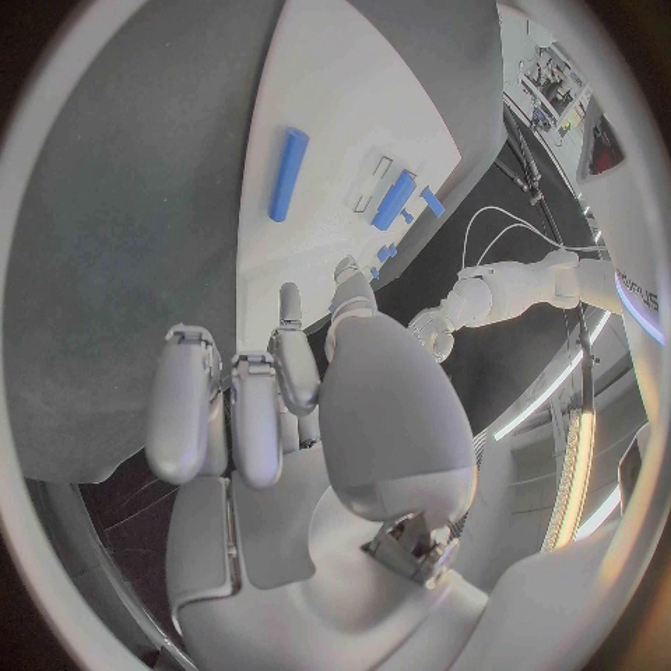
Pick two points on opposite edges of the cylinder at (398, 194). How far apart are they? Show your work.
True size ~ 6.2 cm
Endpoints: (377, 226), (412, 174)
Apparent size = sqrt((412 - 377)**2 + (226 - 174)**2) = 63 px
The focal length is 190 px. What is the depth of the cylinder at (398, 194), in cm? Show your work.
Depth = focal length * true size / apparent size = 190 * 6.2 / 63 = 18.7 cm
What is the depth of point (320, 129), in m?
0.095
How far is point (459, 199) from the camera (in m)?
0.491
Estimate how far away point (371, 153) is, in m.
0.136
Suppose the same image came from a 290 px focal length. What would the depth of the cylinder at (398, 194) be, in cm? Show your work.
Depth = focal length * true size / apparent size = 290 * 6.2 / 63 = 28.5 cm
